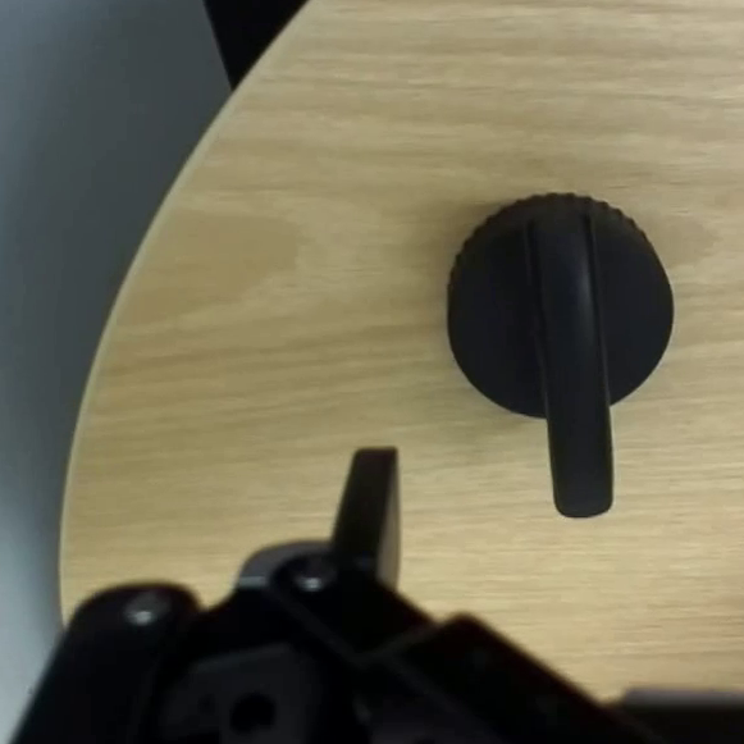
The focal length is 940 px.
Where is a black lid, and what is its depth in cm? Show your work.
Position in the image: (511, 306)
Edge pixels: (447, 310), (646, 381)
Apparent size = √((646 - 447)² + (381 - 310)²) = 211 px
True size ≈ 6.6 cm
Distance from the camera = focal length · true size / apparent size = 940 · 6.6 / 211 = 29.4 cm
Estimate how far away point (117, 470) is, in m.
0.322
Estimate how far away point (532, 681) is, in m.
0.089
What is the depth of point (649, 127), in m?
0.269
